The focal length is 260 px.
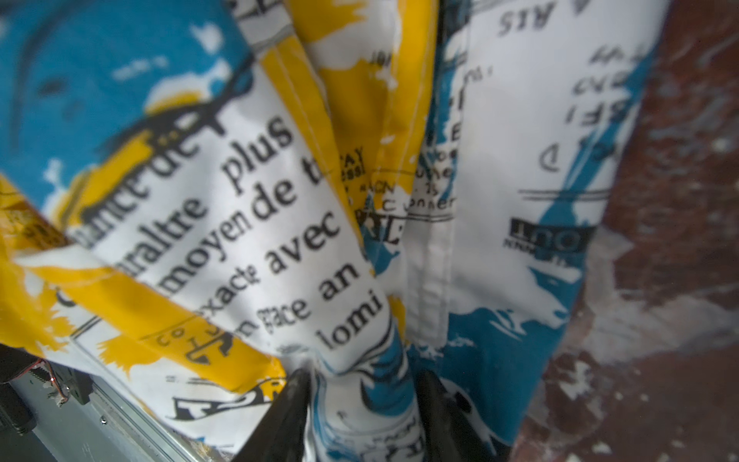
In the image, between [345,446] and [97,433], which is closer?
[345,446]

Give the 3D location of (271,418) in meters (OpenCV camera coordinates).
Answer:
(-0.024, 0.047, 0.070)

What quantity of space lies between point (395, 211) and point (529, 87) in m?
0.04

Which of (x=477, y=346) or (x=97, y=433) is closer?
(x=477, y=346)

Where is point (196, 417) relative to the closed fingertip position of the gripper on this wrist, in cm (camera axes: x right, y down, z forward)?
(-6.5, 1.9, 1.0)

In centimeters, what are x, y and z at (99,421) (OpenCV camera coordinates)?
(-30.6, 20.9, 30.4)

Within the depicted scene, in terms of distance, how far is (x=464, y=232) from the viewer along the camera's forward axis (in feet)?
0.23

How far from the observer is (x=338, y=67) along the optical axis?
63 millimetres

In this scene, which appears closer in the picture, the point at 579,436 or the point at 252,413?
the point at 579,436

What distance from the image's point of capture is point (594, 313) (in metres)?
0.07

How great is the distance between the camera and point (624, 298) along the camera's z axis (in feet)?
0.21

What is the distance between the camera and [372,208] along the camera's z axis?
71 mm

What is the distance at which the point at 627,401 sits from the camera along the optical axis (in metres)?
0.07

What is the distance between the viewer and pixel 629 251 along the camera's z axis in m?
0.06

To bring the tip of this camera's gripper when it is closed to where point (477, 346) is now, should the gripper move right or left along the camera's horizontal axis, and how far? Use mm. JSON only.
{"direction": "right", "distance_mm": 36}

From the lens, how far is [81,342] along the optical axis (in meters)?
0.09

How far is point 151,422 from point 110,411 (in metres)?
0.08

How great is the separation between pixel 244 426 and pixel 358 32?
135 millimetres

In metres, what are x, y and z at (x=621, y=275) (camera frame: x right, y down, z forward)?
(0.064, 0.010, 0.064)

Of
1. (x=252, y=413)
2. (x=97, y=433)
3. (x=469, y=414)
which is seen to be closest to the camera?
(x=469, y=414)

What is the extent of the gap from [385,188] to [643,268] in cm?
6.4

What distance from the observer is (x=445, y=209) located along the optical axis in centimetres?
7.0

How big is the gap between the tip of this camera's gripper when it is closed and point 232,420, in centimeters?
5.6

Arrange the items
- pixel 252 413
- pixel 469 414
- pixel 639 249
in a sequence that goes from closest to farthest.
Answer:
pixel 639 249, pixel 469 414, pixel 252 413

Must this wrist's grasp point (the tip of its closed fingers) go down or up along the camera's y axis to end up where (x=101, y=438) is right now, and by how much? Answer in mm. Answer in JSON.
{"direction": "down", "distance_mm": 197}

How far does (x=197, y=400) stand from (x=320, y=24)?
0.13 metres
